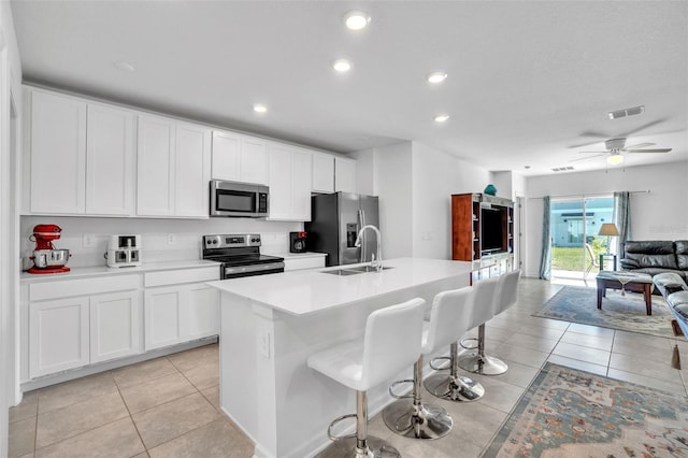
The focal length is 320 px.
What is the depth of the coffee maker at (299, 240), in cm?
487.5
